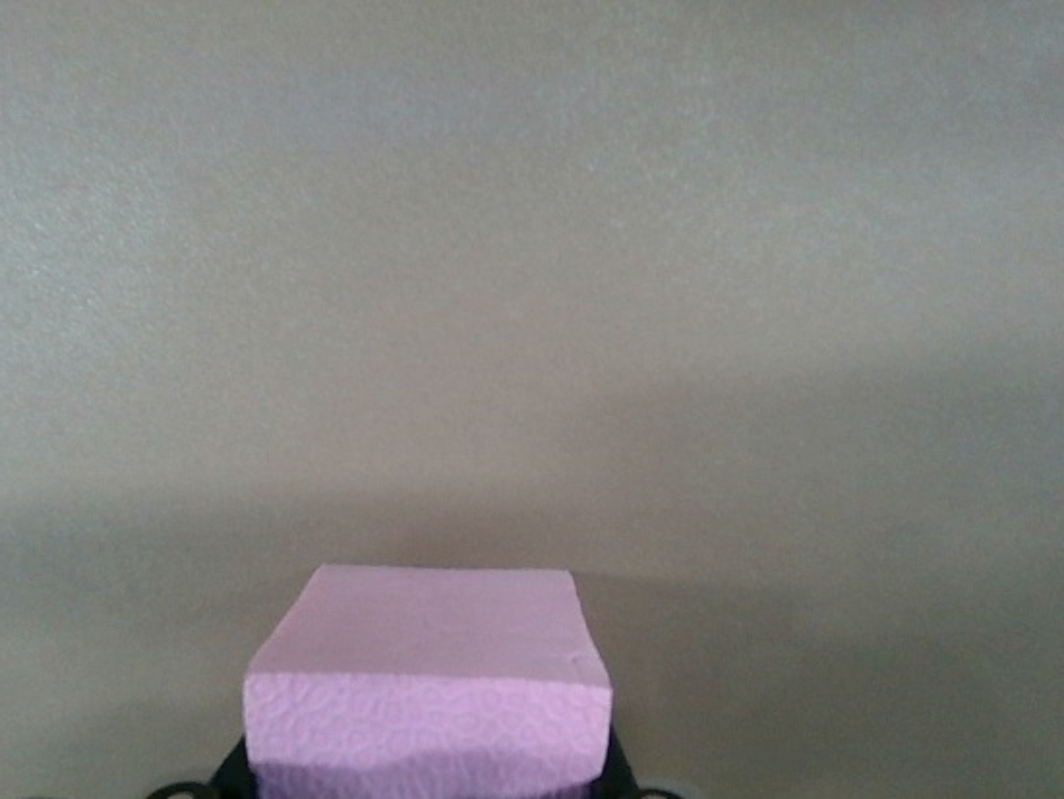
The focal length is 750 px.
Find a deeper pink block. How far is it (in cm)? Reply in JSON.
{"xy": [428, 707], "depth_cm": 11.6}
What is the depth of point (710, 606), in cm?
17.7
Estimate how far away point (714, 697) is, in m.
0.181
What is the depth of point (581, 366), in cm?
16.7
